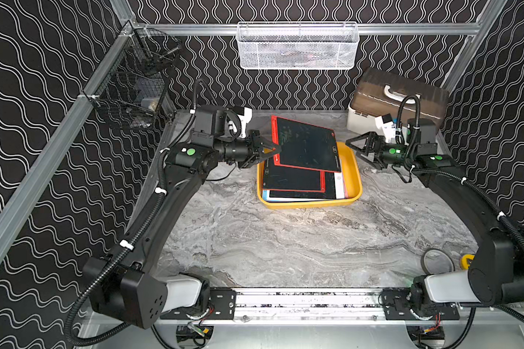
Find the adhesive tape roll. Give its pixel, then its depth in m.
(434, 260), 0.834 m
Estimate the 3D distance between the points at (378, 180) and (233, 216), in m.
0.540
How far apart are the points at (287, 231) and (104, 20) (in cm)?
85.8
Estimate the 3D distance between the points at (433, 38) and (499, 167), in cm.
49.3
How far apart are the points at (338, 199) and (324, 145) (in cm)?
22.8
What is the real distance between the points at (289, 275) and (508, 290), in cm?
54.1
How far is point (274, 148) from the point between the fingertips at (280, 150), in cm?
1.6
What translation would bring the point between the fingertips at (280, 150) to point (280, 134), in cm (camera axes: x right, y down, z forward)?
-0.1, -4.0, 2.7
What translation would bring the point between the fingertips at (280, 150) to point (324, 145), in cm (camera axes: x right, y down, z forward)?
12.7, -1.1, 10.1
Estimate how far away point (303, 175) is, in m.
0.983
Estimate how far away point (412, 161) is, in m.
0.647
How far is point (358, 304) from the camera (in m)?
0.769
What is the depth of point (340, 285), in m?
0.796
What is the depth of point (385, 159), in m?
0.732
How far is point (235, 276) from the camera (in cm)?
81.0
